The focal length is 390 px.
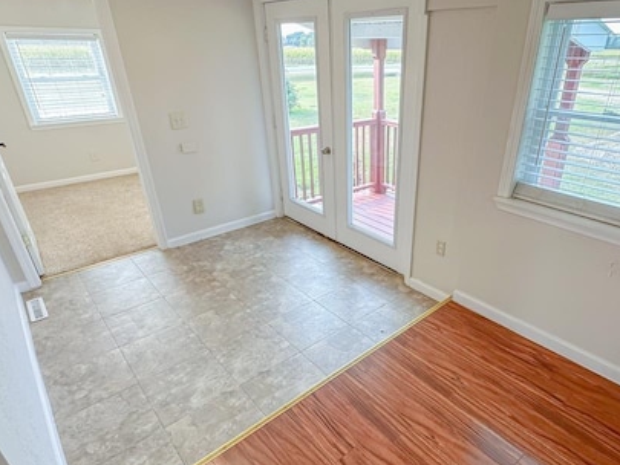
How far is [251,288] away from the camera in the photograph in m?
2.88

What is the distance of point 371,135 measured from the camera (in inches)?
156

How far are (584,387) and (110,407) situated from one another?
2330 mm

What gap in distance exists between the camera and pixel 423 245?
2.59 metres

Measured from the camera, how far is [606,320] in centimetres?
172

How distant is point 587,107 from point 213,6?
281cm

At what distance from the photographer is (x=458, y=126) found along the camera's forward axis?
2144 millimetres

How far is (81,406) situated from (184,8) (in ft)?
9.02

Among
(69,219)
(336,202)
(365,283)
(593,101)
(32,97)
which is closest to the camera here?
(593,101)

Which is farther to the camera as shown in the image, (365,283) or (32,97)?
(32,97)

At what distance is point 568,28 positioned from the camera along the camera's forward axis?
1.61 meters

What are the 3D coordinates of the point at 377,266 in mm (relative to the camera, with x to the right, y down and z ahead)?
(566, 283, 3041)

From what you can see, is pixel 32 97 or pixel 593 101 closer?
pixel 593 101

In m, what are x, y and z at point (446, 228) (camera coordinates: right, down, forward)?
(0.90, -0.02, 2.40)

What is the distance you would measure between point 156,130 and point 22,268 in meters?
1.36

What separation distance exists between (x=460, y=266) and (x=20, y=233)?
3074 mm

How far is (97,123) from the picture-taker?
5.60 metres

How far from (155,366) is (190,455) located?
654 mm

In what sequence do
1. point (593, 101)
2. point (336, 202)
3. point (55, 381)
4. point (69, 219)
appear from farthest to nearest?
point (69, 219) > point (336, 202) > point (55, 381) > point (593, 101)

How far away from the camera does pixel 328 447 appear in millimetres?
1606

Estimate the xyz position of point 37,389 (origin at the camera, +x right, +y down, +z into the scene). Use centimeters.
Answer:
(-123, 73, 194)

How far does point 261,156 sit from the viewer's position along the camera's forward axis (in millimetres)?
3880

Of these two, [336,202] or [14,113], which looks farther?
[14,113]
